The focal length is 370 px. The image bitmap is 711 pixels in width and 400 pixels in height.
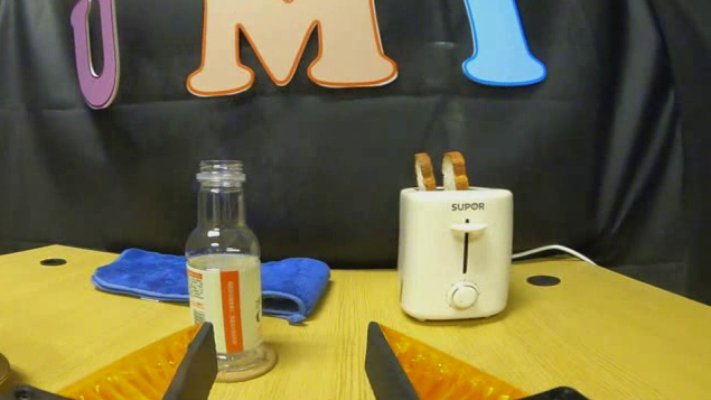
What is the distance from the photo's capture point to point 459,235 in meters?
0.364

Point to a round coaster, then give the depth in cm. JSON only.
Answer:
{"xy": [253, 371], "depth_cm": 28.0}

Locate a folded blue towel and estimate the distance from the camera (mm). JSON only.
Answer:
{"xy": [165, 277], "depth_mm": 442}

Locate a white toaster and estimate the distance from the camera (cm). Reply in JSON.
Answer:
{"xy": [455, 252], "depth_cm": 36.7}

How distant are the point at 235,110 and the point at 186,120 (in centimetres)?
10.3

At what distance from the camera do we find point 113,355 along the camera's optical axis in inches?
10.34

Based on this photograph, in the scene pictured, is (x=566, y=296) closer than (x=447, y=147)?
Yes

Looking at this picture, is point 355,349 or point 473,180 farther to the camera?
point 473,180

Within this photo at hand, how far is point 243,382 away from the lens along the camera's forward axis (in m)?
0.266

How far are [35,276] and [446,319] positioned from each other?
654 millimetres

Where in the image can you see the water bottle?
(224, 267)

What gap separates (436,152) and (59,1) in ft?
3.499

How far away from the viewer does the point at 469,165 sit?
1.895 feet

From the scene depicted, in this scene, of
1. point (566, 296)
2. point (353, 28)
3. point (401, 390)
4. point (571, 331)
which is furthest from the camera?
point (353, 28)

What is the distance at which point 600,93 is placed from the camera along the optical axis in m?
0.535

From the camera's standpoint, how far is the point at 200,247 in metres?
0.263

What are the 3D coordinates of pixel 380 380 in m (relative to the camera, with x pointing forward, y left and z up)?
(0.123, -0.012, -0.079)

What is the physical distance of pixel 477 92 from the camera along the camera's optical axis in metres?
0.559

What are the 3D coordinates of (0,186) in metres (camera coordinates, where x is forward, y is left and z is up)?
(0.625, 0.967, 0.017)

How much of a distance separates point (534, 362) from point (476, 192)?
0.204 meters

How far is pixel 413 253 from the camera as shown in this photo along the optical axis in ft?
1.283
